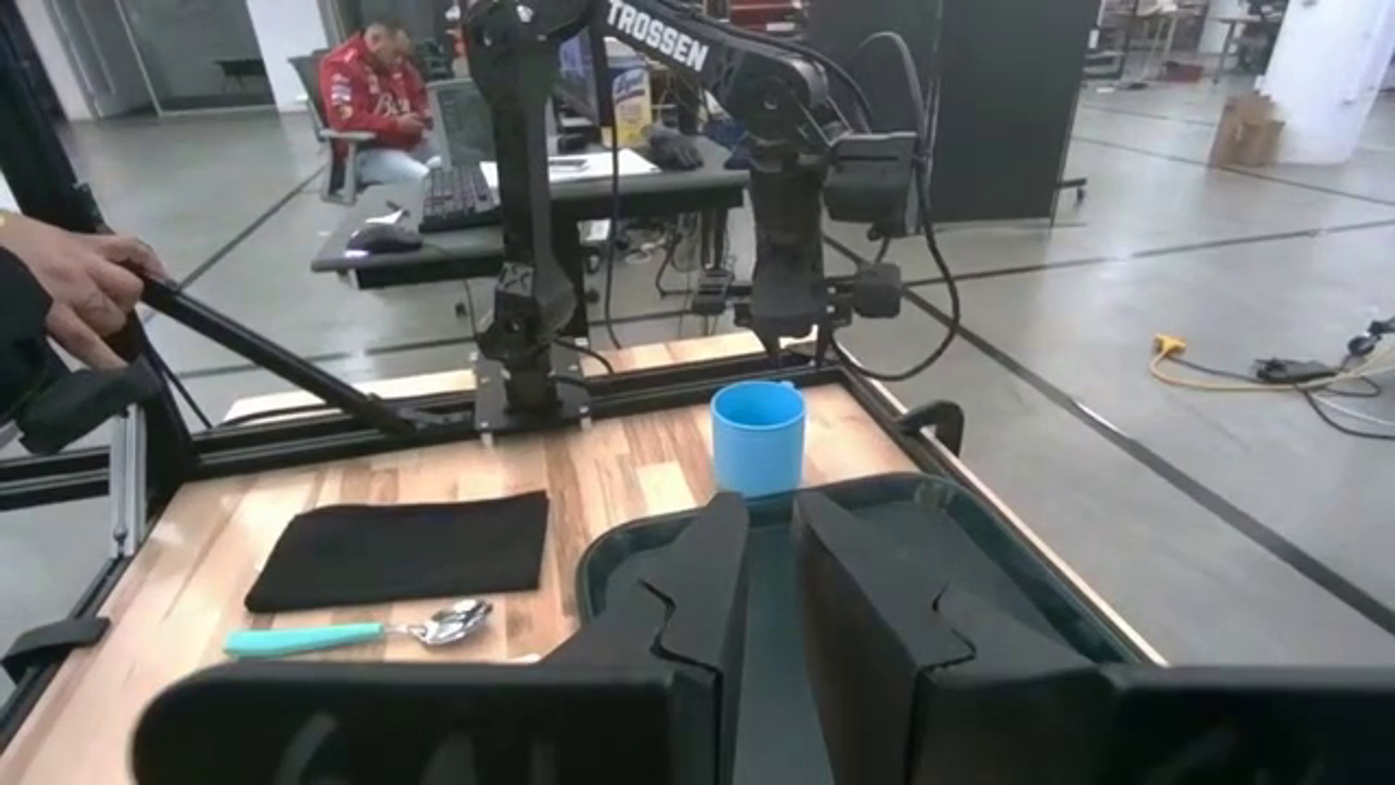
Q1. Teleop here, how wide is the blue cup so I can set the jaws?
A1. 8.1 centimetres.

